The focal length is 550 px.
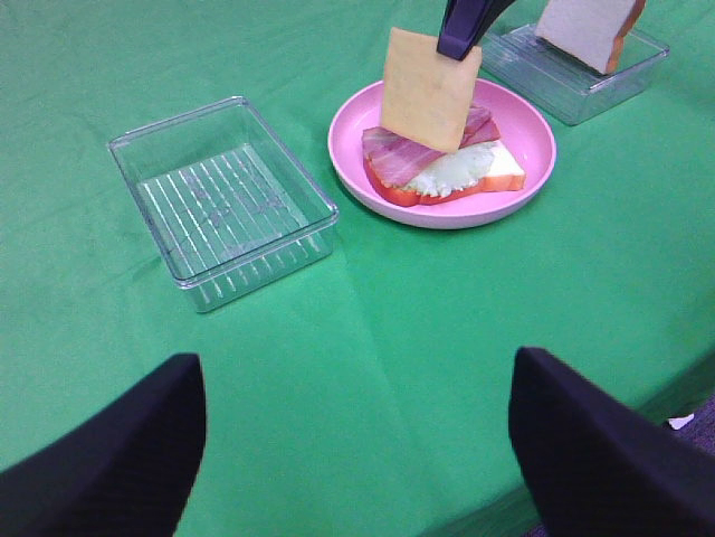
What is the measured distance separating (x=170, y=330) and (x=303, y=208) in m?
0.154

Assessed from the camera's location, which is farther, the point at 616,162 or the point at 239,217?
the point at 616,162

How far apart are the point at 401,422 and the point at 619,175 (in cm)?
32.6

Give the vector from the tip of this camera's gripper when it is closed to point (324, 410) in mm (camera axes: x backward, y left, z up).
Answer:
(-255, 21, -81)

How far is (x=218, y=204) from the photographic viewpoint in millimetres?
508

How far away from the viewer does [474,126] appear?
519 mm

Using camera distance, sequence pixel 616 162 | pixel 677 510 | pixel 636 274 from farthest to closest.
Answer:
pixel 616 162
pixel 636 274
pixel 677 510

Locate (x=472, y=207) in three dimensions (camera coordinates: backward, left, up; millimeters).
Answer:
(-491, -104, 33)

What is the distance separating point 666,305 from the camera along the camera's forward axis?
429mm

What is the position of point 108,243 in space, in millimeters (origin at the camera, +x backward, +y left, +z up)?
(-478, 212, 1)

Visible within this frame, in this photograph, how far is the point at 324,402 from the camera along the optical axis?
0.380 metres

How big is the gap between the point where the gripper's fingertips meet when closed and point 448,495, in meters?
0.257

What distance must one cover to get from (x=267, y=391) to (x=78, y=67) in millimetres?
495

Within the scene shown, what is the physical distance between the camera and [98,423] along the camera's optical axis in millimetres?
88

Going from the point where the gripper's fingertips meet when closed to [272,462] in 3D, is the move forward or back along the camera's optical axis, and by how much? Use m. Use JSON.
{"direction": "forward", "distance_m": 0.233}

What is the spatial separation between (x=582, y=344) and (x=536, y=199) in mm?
150

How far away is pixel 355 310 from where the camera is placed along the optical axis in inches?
16.88

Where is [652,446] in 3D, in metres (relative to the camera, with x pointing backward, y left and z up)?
(-0.079, -0.042, -0.029)

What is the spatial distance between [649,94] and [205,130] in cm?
47.6

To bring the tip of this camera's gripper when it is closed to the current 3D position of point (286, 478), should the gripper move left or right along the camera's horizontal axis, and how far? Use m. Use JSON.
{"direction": "left", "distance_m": 0.043}

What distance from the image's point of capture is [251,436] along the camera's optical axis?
365 mm

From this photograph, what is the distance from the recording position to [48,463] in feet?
0.249

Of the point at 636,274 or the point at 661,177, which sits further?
the point at 661,177

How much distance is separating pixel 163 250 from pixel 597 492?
1.255 feet

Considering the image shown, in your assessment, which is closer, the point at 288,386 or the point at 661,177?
the point at 288,386

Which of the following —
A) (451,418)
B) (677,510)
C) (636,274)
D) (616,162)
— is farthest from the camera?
(616,162)

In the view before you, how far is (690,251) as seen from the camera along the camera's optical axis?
0.465 metres
